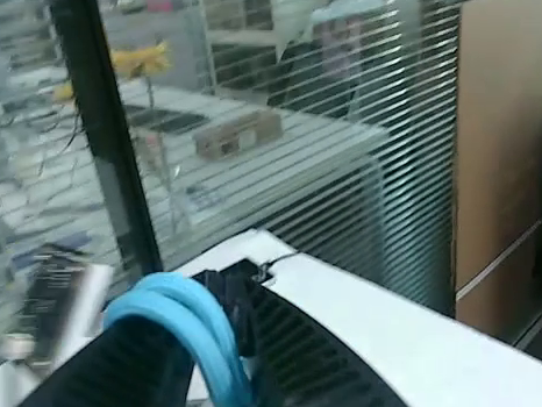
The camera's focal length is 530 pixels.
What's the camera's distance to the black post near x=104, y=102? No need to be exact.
69 centimeters
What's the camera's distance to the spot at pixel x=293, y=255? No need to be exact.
76 centimeters
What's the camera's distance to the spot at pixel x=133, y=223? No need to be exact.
75 centimeters
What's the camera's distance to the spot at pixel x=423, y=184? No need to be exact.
116 centimeters
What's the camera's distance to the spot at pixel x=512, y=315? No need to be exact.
153 centimeters
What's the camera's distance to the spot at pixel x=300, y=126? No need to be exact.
92 centimeters
